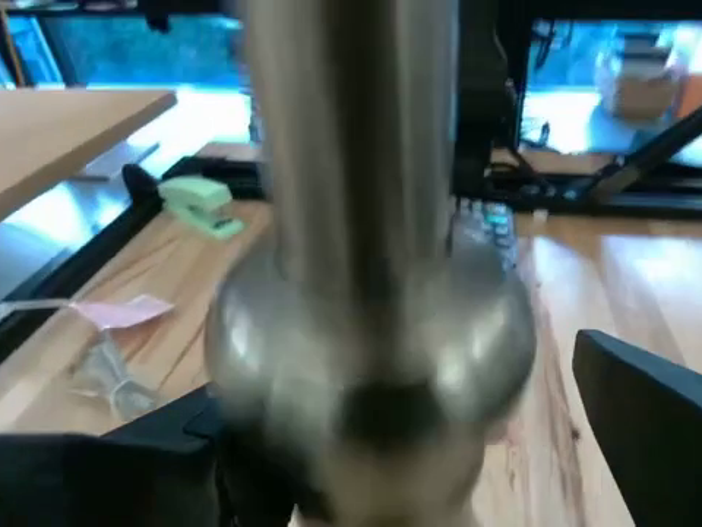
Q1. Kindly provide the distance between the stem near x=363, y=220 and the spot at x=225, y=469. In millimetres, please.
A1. 41 mm

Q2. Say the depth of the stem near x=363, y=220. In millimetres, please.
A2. 53 mm

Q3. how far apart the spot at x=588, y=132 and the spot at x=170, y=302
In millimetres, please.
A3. 2313 mm

